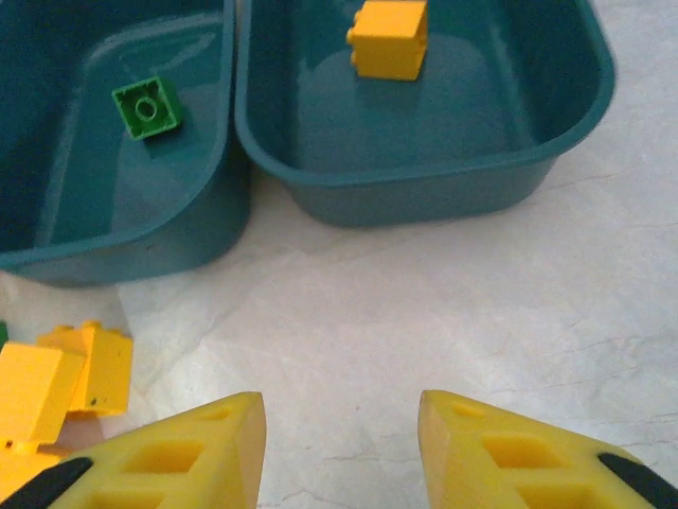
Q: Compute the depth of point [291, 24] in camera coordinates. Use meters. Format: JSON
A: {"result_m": 0.295}
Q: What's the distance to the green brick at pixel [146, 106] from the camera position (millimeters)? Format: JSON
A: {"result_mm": 272}
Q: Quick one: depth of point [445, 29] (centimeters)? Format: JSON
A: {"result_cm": 27.9}
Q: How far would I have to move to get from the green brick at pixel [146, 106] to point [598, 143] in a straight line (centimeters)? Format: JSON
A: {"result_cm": 27.6}
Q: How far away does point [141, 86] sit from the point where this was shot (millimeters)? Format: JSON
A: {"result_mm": 265}
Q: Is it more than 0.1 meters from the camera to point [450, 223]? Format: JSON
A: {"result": true}
